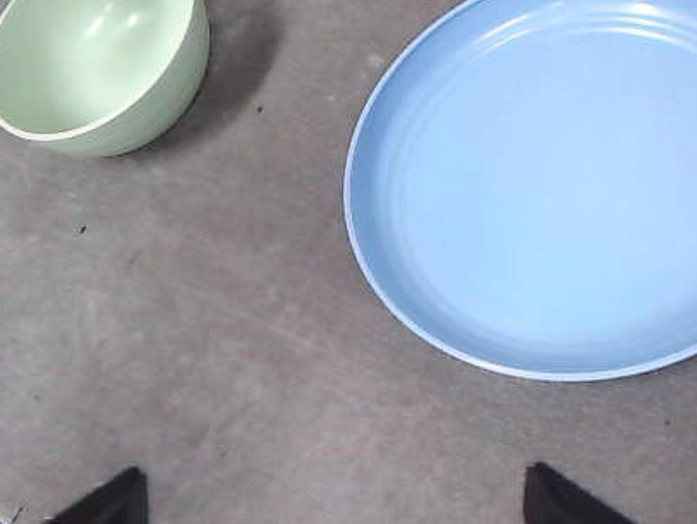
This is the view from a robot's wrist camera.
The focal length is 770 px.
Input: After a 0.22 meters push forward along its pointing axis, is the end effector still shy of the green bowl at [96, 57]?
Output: yes
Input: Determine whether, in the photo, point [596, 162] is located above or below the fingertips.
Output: Point [596, 162] appears above the fingertips in the photo.
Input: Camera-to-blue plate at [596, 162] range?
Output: Looks like 0.346 meters.
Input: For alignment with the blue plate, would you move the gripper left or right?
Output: Right, that's it.
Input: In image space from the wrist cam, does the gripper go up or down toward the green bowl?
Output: Up, as the camera sees it.
